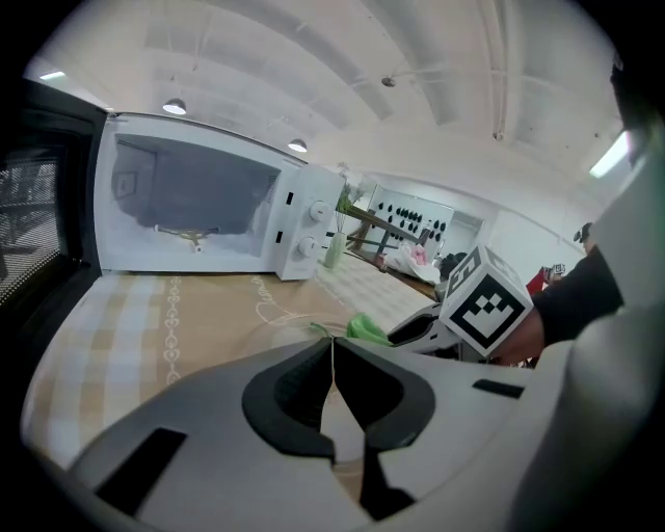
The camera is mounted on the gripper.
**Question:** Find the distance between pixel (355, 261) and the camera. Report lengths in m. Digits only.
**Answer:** 0.73

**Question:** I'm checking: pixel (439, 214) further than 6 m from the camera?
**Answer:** no

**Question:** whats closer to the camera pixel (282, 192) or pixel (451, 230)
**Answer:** pixel (282, 192)

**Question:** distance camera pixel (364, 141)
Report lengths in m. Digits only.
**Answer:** 3.51

